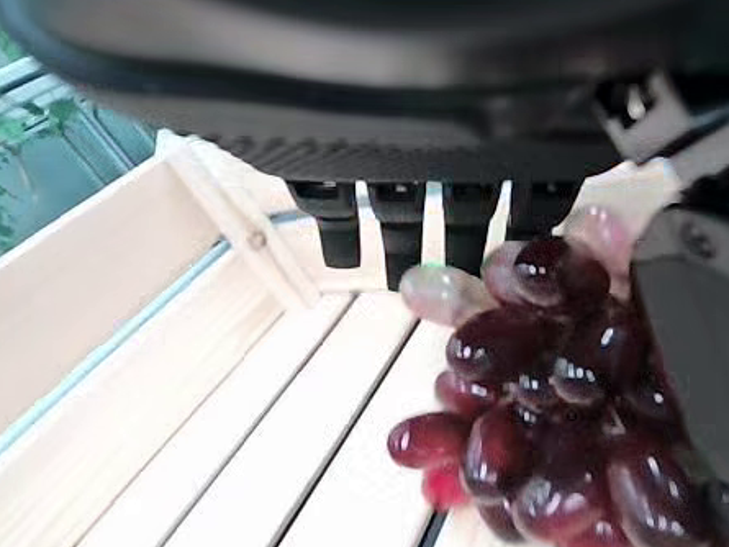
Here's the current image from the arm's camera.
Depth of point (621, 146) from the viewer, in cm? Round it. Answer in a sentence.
The distance between the lens and point (621, 146) is 6 centimetres.
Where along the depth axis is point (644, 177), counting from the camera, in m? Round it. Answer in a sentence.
The depth of point (644, 177) is 0.17 metres.
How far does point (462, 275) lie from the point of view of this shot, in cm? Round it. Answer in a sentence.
Point (462, 275) is at a depth of 15 centimetres.
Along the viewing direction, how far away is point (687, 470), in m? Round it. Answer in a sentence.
In this image, the depth of point (687, 470) is roughly 0.10 metres.
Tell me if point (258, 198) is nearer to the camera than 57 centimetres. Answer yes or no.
yes
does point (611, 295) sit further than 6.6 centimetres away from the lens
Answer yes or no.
yes
